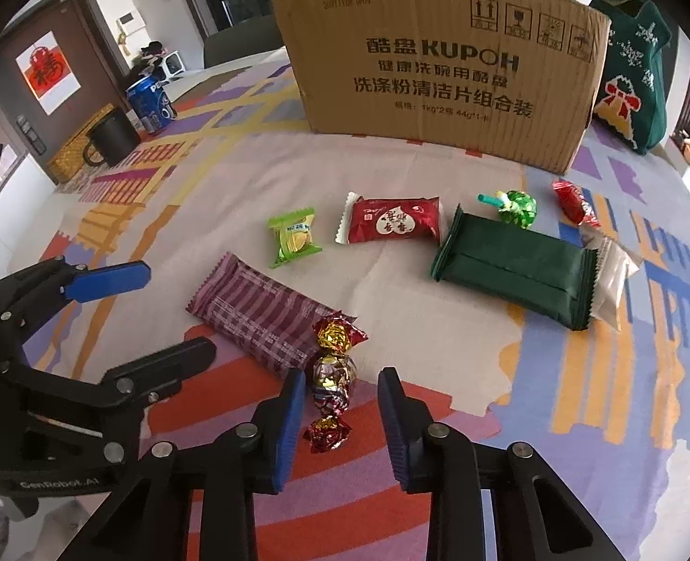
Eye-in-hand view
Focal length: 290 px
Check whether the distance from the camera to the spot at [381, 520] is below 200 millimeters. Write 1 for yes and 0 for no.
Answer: 1
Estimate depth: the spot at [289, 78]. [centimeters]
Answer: Estimated at 37.4 centimeters.
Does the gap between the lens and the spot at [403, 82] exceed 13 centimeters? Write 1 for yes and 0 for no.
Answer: 1
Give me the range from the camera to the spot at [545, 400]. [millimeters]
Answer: Roughly 107 millimeters.
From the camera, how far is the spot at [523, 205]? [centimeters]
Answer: The spot at [523, 205] sits about 14.3 centimeters away.
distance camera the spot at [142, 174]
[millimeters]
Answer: Around 304 millimeters.
